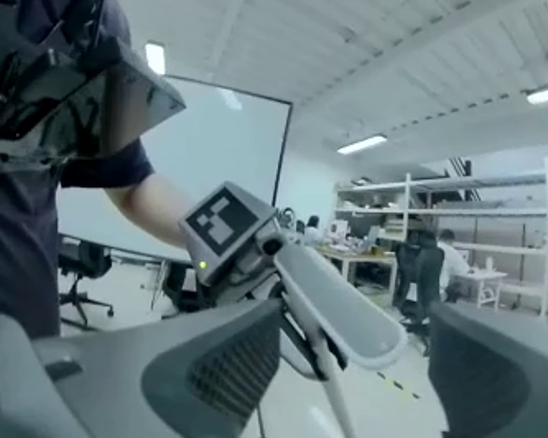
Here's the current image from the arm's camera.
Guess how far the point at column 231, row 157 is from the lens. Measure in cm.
approx. 124.3 cm
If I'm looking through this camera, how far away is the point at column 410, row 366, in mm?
approx. 1712 mm
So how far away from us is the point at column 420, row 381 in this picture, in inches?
approx. 58.7 in
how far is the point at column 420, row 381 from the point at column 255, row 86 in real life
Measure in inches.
approx. 153.2 in
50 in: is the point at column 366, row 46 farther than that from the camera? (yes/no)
yes
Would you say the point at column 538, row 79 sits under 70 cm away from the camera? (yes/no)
no
